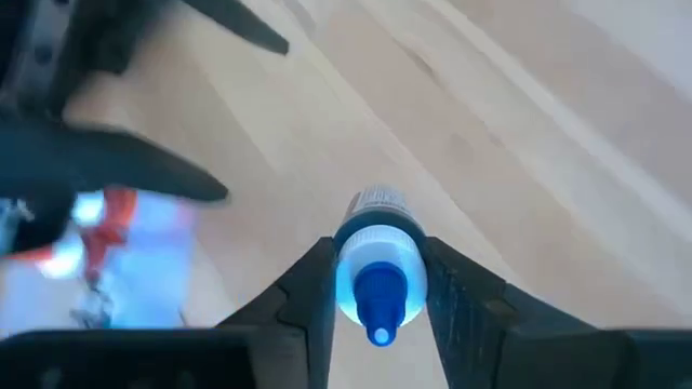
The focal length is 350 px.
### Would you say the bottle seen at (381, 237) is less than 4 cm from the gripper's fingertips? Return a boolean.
True

